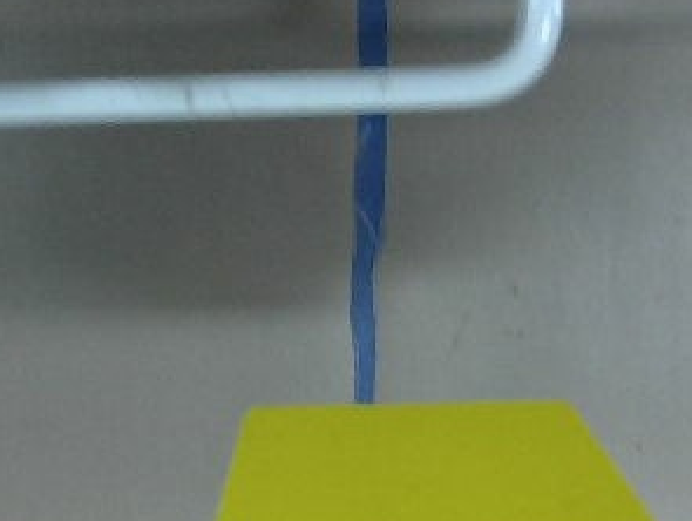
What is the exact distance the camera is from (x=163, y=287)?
388mm

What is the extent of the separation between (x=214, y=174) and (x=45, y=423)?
0.111 m

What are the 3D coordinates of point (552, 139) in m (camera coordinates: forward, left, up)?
(0.380, -0.072, 0.042)

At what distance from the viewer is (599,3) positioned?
1.219ft

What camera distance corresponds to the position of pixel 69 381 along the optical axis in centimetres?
39.4

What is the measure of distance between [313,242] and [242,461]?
0.795 ft

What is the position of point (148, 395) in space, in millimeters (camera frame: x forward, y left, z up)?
(395, 72, -49)

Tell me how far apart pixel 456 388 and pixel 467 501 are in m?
0.266

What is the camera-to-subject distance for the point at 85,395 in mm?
395

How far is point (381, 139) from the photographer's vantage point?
0.378 metres

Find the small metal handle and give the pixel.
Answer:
(139, 97)

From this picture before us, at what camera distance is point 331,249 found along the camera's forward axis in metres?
0.387

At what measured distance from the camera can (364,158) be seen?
0.380 metres

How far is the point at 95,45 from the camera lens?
37.4cm

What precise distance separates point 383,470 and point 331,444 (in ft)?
0.040

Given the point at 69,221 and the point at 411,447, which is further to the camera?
the point at 69,221

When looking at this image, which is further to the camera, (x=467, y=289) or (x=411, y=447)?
(x=467, y=289)
